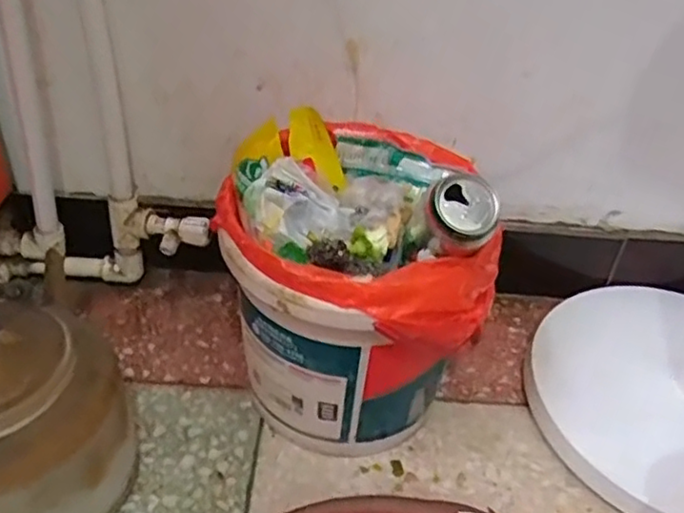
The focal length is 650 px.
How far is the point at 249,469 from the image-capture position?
681mm

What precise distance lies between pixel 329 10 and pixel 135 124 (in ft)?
0.890

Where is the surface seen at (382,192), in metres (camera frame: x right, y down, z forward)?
(0.040, -0.064, 0.644)

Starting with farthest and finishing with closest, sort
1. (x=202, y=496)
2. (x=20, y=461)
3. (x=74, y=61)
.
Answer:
(x=74, y=61) → (x=202, y=496) → (x=20, y=461)

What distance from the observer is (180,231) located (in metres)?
0.808

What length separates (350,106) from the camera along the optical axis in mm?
762

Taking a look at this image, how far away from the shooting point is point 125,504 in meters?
0.648

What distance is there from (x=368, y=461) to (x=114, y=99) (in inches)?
19.86

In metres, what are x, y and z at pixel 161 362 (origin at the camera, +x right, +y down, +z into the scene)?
(-0.220, 0.129, 0.788)

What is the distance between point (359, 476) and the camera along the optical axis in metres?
0.685

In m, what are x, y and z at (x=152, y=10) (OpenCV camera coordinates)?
(-0.204, -0.265, 0.700)

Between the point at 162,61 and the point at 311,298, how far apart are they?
37.2 cm

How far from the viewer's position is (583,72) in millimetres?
832

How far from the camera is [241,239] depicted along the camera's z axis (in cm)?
57.0

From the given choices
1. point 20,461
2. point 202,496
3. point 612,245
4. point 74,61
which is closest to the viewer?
point 20,461

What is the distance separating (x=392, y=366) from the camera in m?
0.598

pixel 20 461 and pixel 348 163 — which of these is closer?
pixel 20 461

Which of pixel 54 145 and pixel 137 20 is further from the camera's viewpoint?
pixel 54 145

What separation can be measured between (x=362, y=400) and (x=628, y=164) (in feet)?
1.730

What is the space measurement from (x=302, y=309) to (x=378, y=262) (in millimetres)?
86

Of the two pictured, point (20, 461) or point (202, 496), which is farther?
point (202, 496)

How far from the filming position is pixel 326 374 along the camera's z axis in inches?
24.00

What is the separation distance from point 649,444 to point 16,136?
80.5 cm
